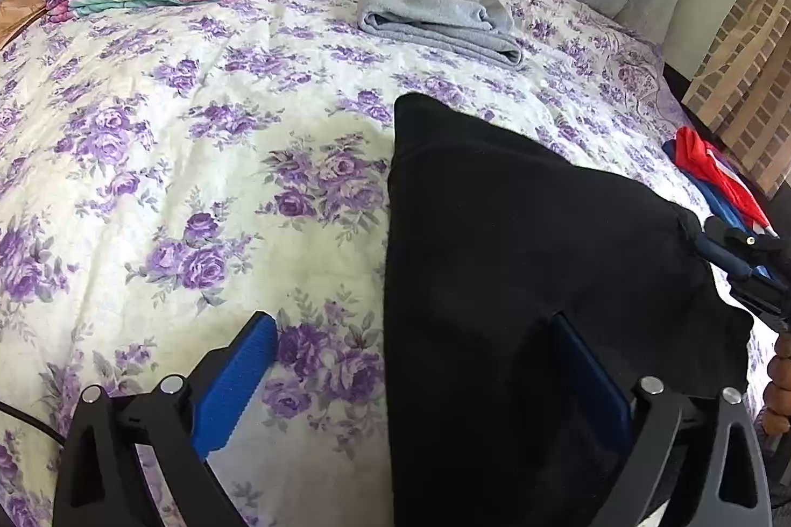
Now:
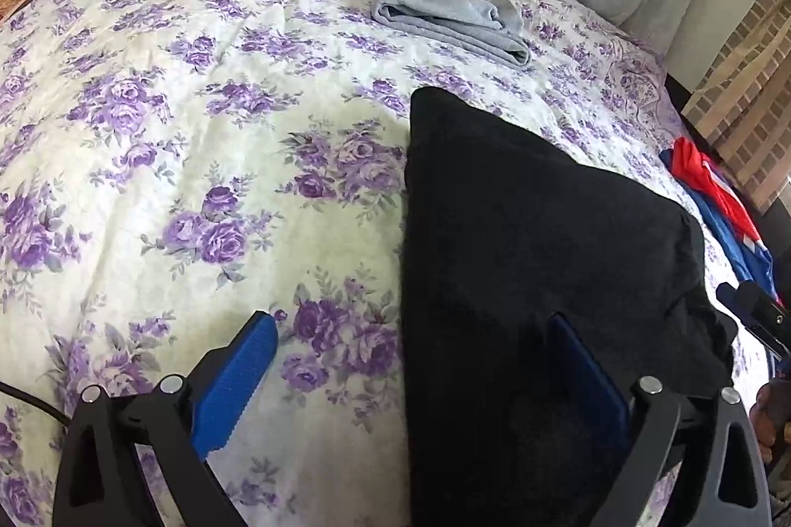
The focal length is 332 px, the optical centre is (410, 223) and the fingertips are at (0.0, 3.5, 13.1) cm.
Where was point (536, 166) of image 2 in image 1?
[528, 170]
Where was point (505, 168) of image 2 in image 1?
[489, 172]
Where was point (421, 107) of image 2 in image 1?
[403, 116]
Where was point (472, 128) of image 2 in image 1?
[459, 135]
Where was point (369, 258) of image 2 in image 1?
[350, 279]
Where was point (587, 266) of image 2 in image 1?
[585, 268]
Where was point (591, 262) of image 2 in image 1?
[588, 266]
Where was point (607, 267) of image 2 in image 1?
[605, 270]
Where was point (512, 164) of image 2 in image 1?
[497, 168]
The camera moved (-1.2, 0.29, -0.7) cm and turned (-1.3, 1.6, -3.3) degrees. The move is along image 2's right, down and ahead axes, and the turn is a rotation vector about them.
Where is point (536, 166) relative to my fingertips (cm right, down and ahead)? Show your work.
In image 1: (528, 170)
Lens distortion: too large to triangulate
Depth by eye ~ 15.9 cm
Right of the camera ~ 6.4 cm
Down from the camera ~ -2.9 cm
From the fingertips = (right, down, depth) - fingertips = (6.4, -2.9, 15.9) - (0.0, 3.5, 13.1) = (6.4, -6.4, 2.8) cm
Is that point where the fingertips would close? no
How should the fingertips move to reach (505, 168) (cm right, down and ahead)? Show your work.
In image 1: (489, 172)
Lens distortion: small
Corrected for the turn = (489, 172) rotated by (1.3, -1.6, 3.3) degrees = (483, 169)
Parallax in x = 483 - 505 = -22 px
Pixels from centre = 483 - 410 = 73 px
Depth = (focal length * move right - pixels from centre * move ahead) / parallax = (332 * (-1.2) - 73 * (-0.7)) / (-22) = (-398.4 - (-51.1)) / (-22) = -347.3 / (-22) = 15.8 cm
Right of the camera ~ 4.7 cm
Down from the camera ~ -2.7 cm
From the fingertips = (right, down, depth) - fingertips = (4.7, -2.7, 15.8) - (0.0, 3.5, 13.1) = (4.7, -6.2, 2.7) cm
Is that point where the fingertips would close? no
